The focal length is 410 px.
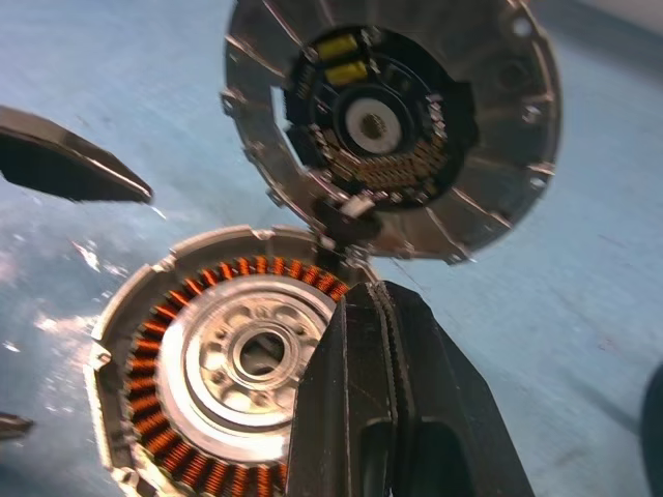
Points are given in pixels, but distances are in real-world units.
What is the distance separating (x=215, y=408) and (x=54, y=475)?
0.058m

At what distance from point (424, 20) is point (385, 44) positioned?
1.1 cm

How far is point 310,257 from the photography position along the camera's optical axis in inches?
6.17

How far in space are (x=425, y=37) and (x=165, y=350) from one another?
112 millimetres

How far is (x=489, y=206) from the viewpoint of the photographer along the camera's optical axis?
0.359 ft

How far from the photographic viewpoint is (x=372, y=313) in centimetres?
8.2

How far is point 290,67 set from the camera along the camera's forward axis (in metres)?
0.111

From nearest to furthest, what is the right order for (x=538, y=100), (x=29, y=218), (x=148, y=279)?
(x=538, y=100) → (x=148, y=279) → (x=29, y=218)

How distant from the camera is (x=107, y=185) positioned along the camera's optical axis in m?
0.139

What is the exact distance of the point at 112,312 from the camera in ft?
0.406

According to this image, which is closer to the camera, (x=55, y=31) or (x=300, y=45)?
(x=300, y=45)

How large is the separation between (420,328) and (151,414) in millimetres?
83

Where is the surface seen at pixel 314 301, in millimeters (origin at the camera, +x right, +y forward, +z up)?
(-4, 141, -18)

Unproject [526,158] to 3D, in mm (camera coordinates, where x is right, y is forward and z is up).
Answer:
(47, 96, 21)

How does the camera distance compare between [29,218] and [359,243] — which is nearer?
[359,243]

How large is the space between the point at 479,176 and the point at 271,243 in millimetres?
79

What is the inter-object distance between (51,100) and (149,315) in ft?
0.638

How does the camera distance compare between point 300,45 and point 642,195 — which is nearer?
point 300,45

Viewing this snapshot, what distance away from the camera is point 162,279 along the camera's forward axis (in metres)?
0.139

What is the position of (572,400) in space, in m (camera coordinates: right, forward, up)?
(0.099, 0.164, -0.061)

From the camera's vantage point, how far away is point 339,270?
0.153 meters

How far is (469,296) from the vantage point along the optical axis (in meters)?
0.189

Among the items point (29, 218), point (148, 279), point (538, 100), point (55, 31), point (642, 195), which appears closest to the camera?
point (538, 100)
